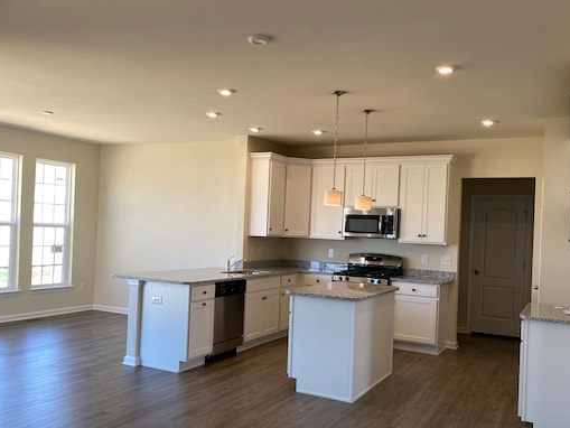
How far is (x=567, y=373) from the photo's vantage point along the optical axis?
378cm

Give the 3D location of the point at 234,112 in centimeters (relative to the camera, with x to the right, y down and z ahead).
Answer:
(-54, -109, 578)

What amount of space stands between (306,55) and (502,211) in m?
5.25

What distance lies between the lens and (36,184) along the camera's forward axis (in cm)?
768

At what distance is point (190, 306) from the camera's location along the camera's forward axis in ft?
17.1

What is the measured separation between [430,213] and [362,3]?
13.9 feet

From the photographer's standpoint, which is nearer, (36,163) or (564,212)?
(564,212)

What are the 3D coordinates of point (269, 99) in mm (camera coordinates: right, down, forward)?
(-151, -1085, 5121)

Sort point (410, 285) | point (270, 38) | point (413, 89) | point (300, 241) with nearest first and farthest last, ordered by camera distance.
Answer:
point (270, 38)
point (413, 89)
point (410, 285)
point (300, 241)

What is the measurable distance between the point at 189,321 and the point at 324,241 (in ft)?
10.4

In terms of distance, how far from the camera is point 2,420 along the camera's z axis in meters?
3.66

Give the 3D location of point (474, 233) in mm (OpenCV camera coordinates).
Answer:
(2808, 295, 8125)

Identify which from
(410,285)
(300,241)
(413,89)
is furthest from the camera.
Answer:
(300,241)

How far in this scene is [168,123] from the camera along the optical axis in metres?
6.56

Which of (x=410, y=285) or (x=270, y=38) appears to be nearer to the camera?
(x=270, y=38)

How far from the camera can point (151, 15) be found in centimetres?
316

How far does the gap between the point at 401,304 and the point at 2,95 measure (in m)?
5.05

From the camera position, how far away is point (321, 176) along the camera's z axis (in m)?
7.53

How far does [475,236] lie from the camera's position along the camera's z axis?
8.11 metres

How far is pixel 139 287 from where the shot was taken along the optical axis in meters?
5.40

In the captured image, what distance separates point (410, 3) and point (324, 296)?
8.06ft

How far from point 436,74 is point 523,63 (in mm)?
602

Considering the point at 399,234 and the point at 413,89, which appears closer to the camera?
the point at 413,89
